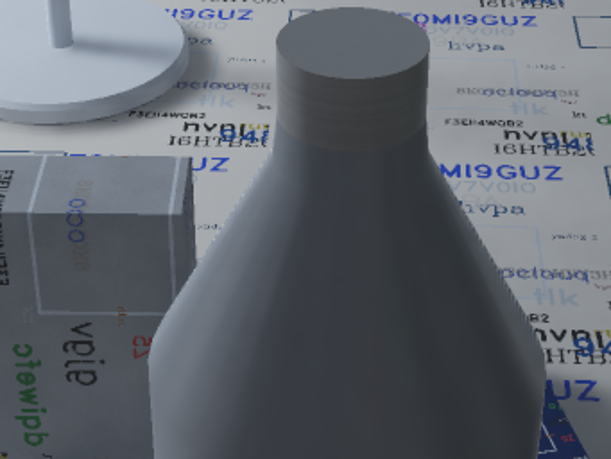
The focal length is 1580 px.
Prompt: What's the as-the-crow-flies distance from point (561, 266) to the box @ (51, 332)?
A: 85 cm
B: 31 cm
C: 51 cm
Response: B

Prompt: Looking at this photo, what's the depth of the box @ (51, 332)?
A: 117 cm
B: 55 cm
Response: B

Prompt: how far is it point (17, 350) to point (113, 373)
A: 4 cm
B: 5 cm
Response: A

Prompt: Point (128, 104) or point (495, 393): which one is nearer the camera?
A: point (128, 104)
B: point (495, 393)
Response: B

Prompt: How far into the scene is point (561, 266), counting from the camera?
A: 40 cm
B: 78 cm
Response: B

